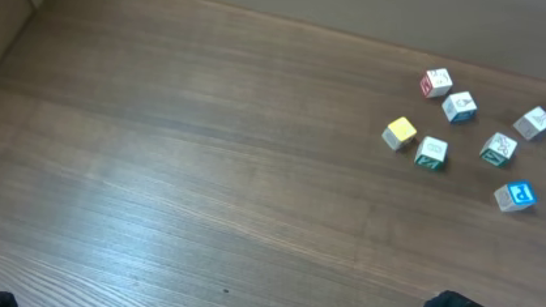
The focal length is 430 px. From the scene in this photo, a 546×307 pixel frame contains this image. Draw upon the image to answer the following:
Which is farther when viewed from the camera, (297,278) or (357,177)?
(357,177)

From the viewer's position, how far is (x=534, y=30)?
2.052 feet

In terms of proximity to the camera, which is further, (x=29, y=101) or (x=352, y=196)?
(x=29, y=101)

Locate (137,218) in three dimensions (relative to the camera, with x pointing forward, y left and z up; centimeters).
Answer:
(56.2, 18.5, -8.9)

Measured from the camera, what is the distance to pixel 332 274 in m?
0.55

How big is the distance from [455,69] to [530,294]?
0.34 metres

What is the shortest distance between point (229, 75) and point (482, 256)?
0.44 meters

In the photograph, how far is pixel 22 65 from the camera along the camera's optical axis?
0.67 meters

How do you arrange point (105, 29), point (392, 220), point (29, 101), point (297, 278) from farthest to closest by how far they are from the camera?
point (105, 29) > point (29, 101) > point (392, 220) > point (297, 278)

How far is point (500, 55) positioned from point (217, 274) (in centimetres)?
53.4

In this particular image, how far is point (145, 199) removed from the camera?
575mm

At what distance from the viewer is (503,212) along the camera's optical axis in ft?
1.97

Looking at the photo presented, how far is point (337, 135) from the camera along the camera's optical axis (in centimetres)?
64.0

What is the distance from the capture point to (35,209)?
1.834 feet

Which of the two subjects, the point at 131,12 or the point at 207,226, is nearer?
the point at 207,226

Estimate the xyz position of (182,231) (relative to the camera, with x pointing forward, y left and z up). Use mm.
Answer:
(557, 122, -105)

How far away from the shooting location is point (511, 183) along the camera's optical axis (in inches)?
24.37

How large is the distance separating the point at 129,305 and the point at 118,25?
470mm

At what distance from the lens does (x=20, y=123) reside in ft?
2.04

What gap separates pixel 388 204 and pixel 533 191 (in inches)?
7.96

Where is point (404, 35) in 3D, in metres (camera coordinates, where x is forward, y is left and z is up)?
(0.697, -0.205, 0.185)

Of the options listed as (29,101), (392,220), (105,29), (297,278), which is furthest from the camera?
(105,29)

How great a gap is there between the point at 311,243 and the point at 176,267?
0.18 m
